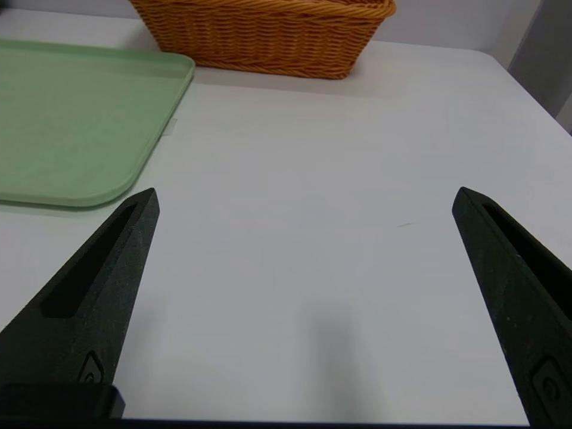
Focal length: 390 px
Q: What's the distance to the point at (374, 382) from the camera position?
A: Roughly 0.192 meters.
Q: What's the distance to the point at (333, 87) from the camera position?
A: Roughly 0.449 meters.
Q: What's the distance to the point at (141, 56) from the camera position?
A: Roughly 0.446 meters.
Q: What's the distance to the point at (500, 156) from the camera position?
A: Roughly 0.365 meters.
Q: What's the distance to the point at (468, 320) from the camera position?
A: Roughly 0.225 meters.
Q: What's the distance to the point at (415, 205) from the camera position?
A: Roughly 0.299 meters.
